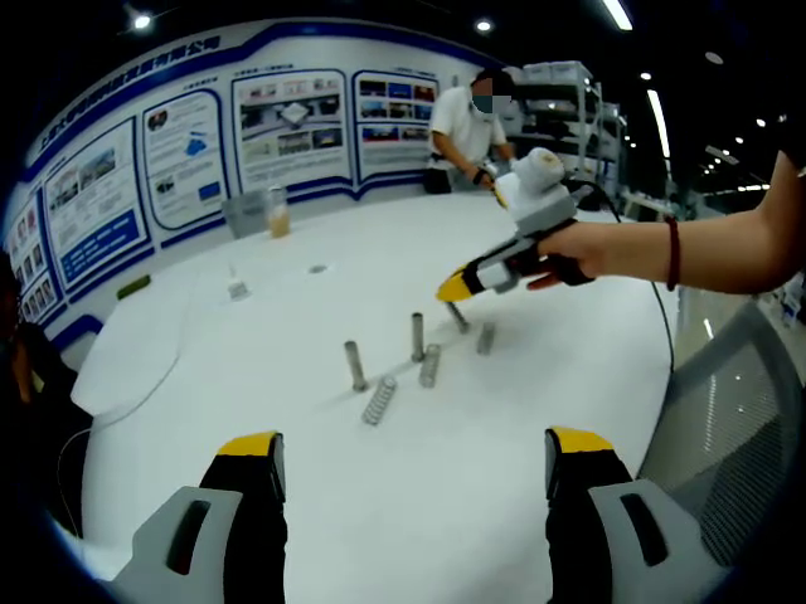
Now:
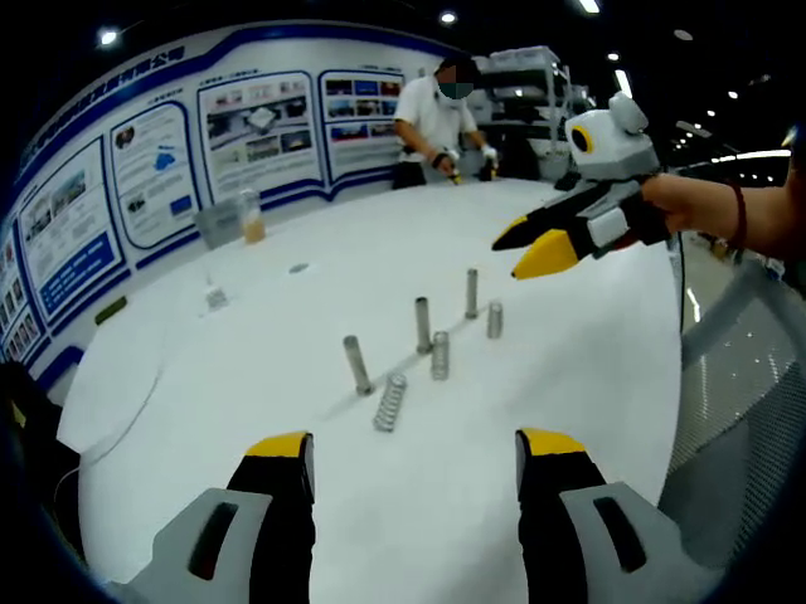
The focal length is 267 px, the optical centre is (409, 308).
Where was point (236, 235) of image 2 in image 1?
[261, 228]
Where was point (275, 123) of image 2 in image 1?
[307, 119]
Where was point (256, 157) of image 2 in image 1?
[286, 151]
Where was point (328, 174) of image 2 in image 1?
[357, 173]
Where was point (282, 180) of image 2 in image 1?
[312, 175]
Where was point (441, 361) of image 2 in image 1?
[430, 370]
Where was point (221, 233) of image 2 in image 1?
[247, 223]
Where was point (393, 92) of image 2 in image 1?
[426, 97]
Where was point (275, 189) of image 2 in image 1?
[304, 183]
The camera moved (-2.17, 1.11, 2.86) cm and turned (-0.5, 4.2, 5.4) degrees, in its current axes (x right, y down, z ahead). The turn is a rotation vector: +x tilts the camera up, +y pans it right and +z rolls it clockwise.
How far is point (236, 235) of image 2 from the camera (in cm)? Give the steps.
Same point in image 1: (261, 228)
Lens distortion: too large to triangulate
Depth by eye ≈ 141.9 cm
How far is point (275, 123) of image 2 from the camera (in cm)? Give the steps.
Same point in image 1: (307, 119)
Lens distortion: too large to triangulate
Depth by eye ≈ 153.0 cm
